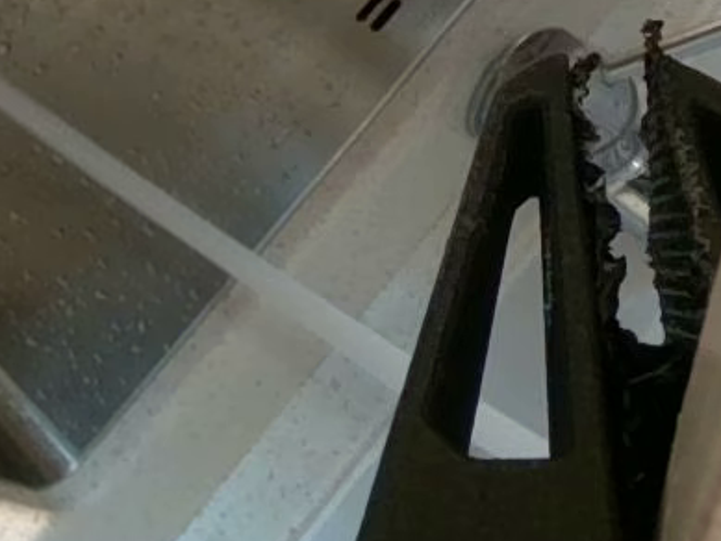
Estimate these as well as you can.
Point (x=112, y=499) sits 50.7 cm from the camera.
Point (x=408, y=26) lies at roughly 51.7 cm from the camera.
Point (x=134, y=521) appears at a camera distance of 52.9 cm.
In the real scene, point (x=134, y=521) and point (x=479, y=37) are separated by 25.0 cm, point to point.
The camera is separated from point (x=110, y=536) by 52.2 cm.
